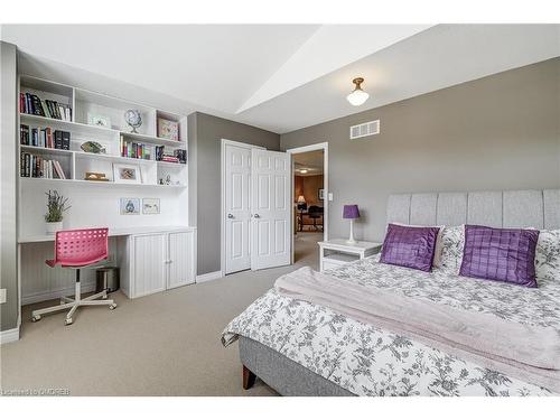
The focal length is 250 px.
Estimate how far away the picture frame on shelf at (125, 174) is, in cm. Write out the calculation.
Edge pixels: (113, 173), (141, 174)
True size ≈ 36.5 cm
Size in pixels = sqrt((141 - 113)^2 + (174 - 173)^2) = 28 px
Depth = focal length * true size / size in pixels = 250 * 36.5 / 28 = 325.9 cm
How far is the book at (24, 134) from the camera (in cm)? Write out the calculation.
Edge pixels: (24, 124), (24, 145)
True size ≈ 20.1 cm
Size in pixels = 145 - 124 = 21 px
Depth = focal length * true size / size in pixels = 250 * 20.1 / 21 = 239.3 cm
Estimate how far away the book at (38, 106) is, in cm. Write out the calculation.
Edge pixels: (35, 95), (39, 115)
True size ≈ 21.2 cm
Size in pixels = sqrt((39 - 35)^2 + (115 - 95)^2) = 20 px
Depth = focal length * true size / size in pixels = 250 * 21.2 / 20 = 265.0 cm
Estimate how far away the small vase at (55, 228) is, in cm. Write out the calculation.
Edge pixels: (45, 228), (62, 228)
True size ≈ 18.5 cm
Size in pixels = 62 - 45 = 17 px
Depth = focal length * true size / size in pixels = 250 * 18.5 / 17 = 272.1 cm
